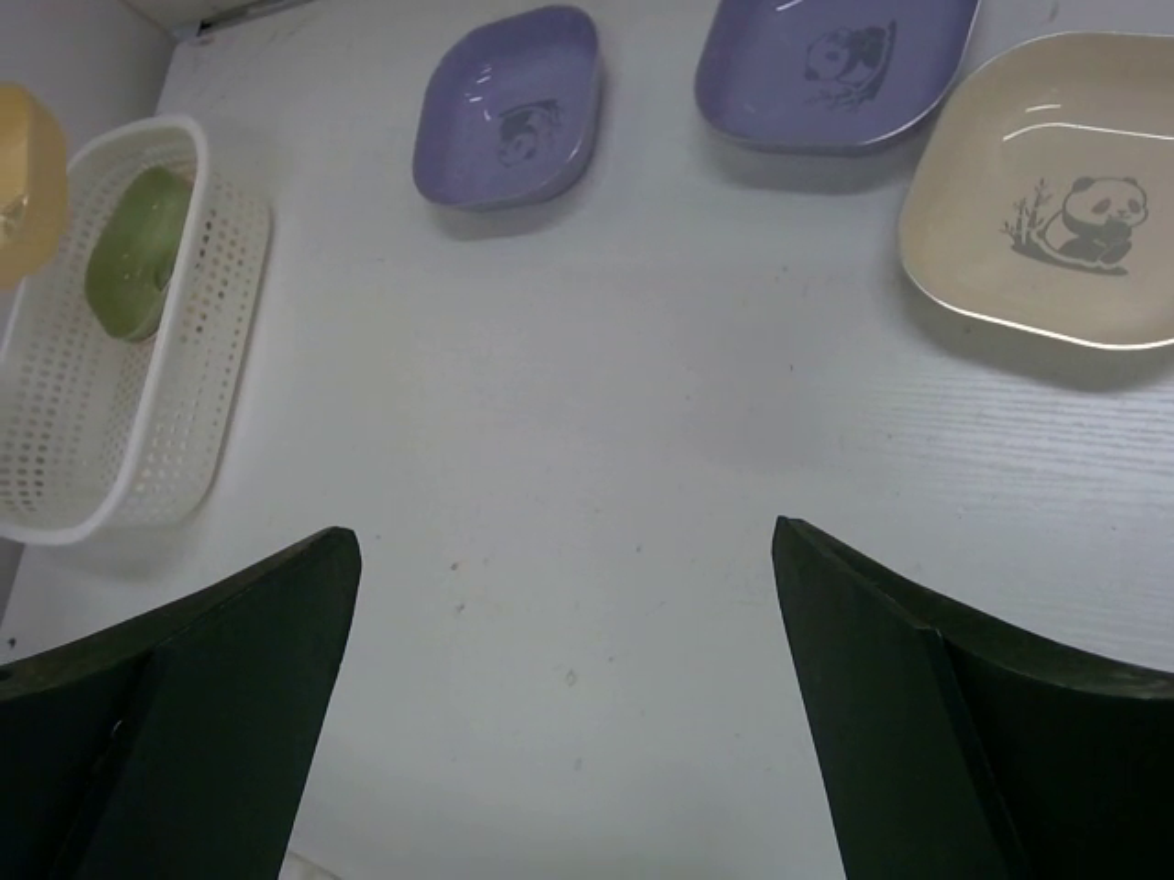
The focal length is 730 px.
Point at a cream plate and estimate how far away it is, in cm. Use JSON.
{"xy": [1055, 193], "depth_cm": 34.7}
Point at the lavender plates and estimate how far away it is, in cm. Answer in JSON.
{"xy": [509, 109], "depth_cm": 52.0}
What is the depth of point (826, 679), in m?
0.117
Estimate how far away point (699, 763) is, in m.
0.367
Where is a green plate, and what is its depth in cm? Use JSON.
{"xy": [134, 253], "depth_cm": 63.7}
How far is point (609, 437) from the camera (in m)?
0.432
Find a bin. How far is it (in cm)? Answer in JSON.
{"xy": [110, 367], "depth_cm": 68.9}
